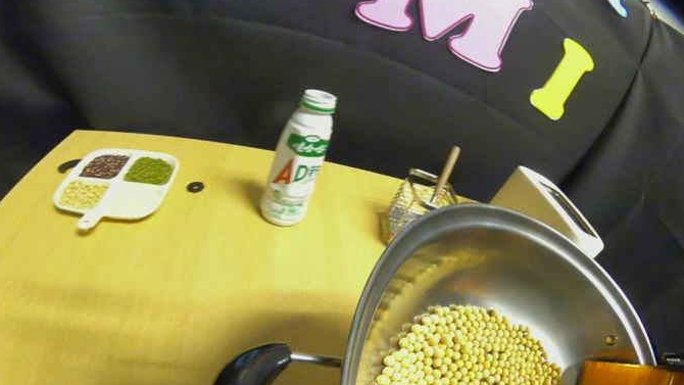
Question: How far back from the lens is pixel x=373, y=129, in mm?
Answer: 724 millimetres.

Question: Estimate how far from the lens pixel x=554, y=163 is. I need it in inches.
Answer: 36.1 inches.

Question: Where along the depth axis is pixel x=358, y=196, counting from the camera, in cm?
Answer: 58.4 centimetres.

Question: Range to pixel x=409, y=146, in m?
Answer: 0.769 metres.

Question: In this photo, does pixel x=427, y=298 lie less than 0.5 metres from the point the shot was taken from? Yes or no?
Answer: Yes.

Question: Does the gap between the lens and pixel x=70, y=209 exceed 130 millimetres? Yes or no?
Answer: Yes.

